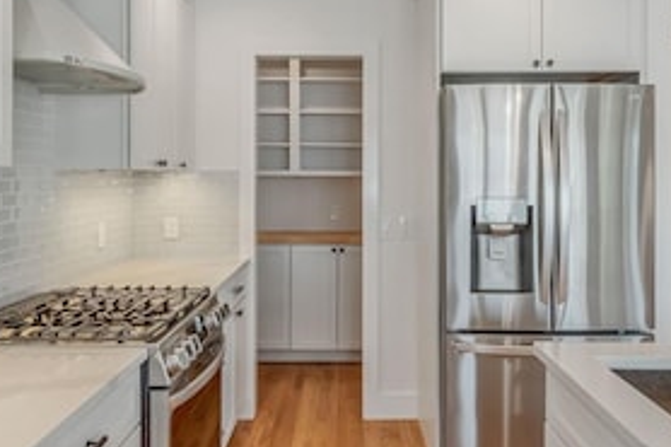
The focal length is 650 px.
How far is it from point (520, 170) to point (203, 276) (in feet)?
4.85

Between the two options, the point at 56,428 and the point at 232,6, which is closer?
the point at 56,428

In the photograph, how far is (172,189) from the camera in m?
3.65

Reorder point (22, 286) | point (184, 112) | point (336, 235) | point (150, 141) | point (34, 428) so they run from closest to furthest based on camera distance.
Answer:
1. point (34, 428)
2. point (22, 286)
3. point (150, 141)
4. point (184, 112)
5. point (336, 235)

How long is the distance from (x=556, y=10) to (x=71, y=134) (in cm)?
217

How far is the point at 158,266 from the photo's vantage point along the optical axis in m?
3.29

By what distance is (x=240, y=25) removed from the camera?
3.60 m

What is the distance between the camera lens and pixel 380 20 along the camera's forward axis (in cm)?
360

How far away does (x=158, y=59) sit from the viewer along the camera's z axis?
290 cm

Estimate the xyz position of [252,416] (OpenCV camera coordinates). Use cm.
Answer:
(-46, 108, 377)

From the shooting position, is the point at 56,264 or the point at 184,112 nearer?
the point at 56,264

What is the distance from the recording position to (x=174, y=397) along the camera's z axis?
1.81m

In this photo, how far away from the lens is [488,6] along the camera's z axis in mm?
2895

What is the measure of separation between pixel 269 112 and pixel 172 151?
1.88m

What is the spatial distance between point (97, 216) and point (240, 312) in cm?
86

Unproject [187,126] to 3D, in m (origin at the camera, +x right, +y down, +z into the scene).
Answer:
(-0.78, -0.52, 3.41)

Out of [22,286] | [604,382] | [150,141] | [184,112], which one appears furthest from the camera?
[184,112]

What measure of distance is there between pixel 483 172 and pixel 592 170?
47 centimetres

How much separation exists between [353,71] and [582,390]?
3.96m

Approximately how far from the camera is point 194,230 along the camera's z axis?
367cm

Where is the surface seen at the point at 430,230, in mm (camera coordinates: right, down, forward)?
(458, 23, 3089)

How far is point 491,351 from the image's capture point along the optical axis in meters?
2.86

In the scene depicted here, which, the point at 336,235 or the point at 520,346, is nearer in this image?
the point at 520,346
